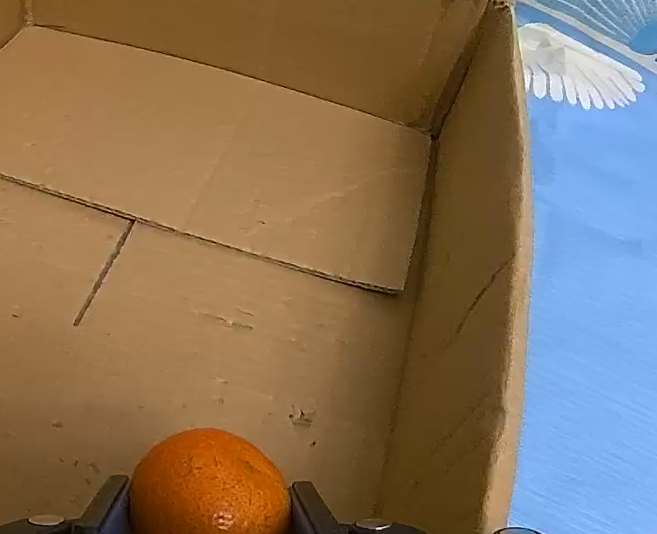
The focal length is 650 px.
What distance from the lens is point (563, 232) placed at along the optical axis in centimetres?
39.4

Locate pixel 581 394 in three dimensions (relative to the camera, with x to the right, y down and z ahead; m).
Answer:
(0.134, 0.062, 0.319)

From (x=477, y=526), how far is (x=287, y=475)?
0.375 ft

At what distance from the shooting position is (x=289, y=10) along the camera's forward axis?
0.337 m

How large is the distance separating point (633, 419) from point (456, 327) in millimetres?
173

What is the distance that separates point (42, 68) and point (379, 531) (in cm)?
33.9

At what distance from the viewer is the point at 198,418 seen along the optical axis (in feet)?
0.781

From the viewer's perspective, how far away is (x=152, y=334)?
10.12 inches

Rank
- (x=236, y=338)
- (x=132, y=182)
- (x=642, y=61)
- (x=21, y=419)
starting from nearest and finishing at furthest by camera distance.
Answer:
(x=21, y=419) → (x=236, y=338) → (x=132, y=182) → (x=642, y=61)

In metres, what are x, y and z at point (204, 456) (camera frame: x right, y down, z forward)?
(-0.024, 0.038, 0.125)

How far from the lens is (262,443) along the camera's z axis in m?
0.236

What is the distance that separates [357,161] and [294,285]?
0.093m

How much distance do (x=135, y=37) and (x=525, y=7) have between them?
1.214 ft

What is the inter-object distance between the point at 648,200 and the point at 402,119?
0.205 metres

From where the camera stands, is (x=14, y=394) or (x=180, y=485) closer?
(x=180, y=485)

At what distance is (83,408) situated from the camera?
23.0cm

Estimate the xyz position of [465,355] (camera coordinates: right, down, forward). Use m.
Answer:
(0.041, 0.025, 0.189)

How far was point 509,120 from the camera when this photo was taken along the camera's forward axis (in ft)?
0.782

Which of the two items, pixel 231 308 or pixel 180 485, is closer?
pixel 180 485

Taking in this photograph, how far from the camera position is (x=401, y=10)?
0.323 metres

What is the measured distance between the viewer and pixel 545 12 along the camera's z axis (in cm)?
55.5

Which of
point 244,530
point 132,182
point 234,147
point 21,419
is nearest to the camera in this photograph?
point 244,530
